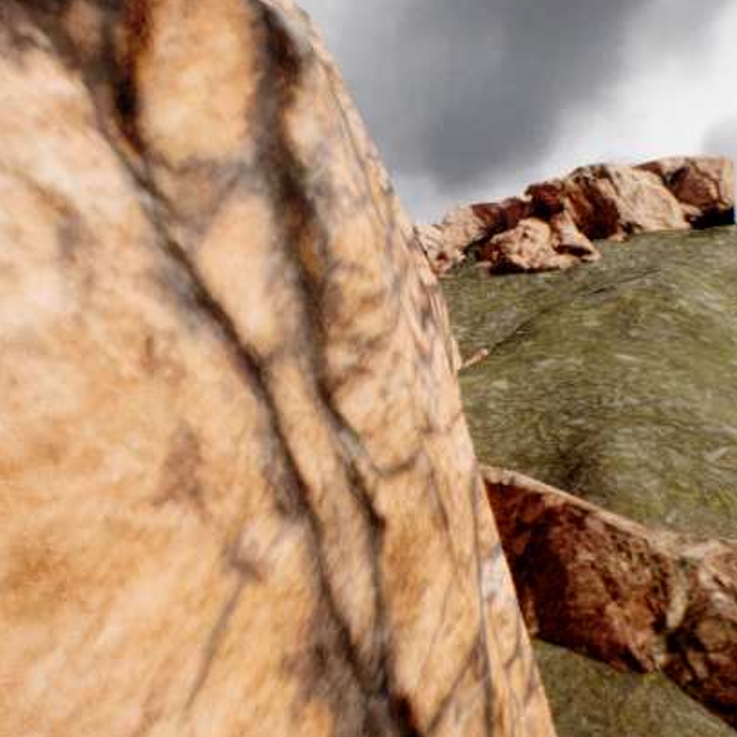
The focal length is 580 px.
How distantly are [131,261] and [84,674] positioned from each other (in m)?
2.33

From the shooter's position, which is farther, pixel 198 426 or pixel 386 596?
pixel 386 596

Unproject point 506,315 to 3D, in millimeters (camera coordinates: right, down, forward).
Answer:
(13801, -5166, 59700)

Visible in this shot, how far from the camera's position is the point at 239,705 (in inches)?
146

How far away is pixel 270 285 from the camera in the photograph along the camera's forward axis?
15.4 feet

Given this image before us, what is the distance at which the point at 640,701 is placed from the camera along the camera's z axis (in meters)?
10.9

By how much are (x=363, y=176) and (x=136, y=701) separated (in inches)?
191

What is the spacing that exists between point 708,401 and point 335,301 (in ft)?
77.3

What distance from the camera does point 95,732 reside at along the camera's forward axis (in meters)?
2.84

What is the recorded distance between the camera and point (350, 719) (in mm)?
4751

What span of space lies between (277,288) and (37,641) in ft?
9.81

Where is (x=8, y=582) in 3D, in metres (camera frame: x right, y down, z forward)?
(-1.65, 0.98, 2.53)

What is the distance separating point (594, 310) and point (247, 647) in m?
39.4

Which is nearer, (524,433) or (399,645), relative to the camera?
(399,645)

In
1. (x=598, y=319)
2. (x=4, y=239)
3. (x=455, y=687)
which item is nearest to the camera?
(x=4, y=239)

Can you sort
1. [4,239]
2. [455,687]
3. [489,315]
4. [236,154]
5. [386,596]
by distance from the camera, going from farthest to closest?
[489,315] > [455,687] > [386,596] > [236,154] > [4,239]

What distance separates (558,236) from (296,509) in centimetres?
7719

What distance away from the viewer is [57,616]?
2710mm

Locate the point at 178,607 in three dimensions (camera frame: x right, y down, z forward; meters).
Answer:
(-1.13, 1.42, 3.32)

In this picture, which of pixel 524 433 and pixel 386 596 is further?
pixel 524 433

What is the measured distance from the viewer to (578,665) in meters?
12.1

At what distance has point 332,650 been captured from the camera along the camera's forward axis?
15.0ft

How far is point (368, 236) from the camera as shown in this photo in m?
5.71
